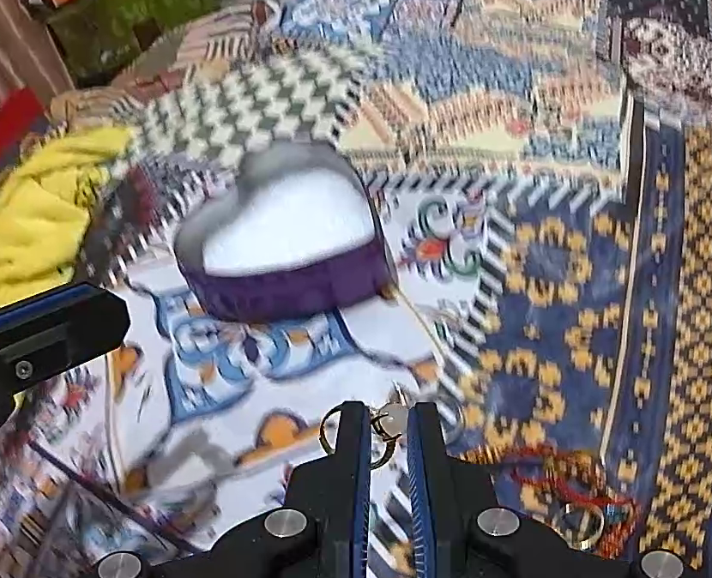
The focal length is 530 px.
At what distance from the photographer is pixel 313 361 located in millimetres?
224

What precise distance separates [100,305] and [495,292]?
0.166 m

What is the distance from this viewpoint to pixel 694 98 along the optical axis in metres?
0.406

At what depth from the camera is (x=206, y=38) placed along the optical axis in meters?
1.042

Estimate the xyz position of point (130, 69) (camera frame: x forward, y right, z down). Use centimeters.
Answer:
(111.9, -54.7, -52.8)

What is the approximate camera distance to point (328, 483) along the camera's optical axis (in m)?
0.090

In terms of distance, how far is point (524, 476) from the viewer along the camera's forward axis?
0.176 m

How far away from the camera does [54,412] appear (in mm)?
233

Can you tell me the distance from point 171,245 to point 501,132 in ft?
0.644

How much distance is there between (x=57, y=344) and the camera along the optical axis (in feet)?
0.399

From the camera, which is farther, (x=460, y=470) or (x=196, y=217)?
(x=196, y=217)

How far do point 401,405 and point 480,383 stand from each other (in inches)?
1.27

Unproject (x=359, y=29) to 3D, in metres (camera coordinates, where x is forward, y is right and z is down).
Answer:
(0.566, 0.002, -0.302)

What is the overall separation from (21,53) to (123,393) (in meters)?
1.842

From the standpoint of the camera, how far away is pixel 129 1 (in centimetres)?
133.4

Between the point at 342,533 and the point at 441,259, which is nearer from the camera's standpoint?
the point at 342,533

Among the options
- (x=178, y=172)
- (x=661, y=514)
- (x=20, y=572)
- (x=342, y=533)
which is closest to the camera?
(x=342, y=533)

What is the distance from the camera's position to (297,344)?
23.1cm

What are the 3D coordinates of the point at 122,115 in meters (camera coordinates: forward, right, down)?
(0.868, -0.431, -0.317)

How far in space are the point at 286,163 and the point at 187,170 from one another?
0.304 feet

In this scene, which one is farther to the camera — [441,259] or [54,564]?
[441,259]

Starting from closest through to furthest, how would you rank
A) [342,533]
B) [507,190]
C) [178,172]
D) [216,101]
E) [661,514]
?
[342,533] → [661,514] → [507,190] → [178,172] → [216,101]

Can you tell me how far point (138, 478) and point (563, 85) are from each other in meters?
0.310
